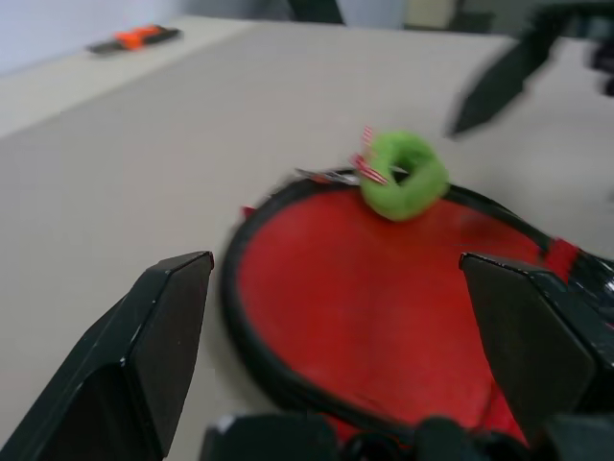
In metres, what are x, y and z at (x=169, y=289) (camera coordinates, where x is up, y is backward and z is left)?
(-0.011, -0.073, 0.026)

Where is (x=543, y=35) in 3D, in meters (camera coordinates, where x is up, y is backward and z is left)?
(0.098, -0.183, -0.118)

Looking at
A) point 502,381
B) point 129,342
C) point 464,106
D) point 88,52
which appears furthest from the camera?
point 88,52

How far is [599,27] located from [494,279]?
0.546 feet

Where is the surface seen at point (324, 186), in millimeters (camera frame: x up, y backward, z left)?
(31, -254, -14)

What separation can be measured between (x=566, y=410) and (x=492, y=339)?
0.080ft

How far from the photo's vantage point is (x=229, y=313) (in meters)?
0.18

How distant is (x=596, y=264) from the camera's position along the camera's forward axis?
18.7 cm

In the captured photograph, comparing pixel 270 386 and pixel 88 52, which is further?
pixel 88 52

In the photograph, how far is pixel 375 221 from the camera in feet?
0.76

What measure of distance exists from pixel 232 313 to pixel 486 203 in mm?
168

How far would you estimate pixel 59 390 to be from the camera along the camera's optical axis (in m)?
0.06

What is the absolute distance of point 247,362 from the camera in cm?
16.6

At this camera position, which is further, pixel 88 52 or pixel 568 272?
pixel 88 52

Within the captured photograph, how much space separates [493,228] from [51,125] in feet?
1.41

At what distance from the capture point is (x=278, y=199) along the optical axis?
24.1 cm

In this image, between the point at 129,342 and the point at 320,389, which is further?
the point at 320,389

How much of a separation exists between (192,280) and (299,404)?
0.277 ft

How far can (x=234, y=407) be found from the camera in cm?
16.0

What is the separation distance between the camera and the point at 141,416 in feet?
0.21

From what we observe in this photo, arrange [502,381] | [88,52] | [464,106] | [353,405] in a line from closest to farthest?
[502,381]
[353,405]
[464,106]
[88,52]

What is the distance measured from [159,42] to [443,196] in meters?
0.61

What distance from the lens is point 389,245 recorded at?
0.22 m
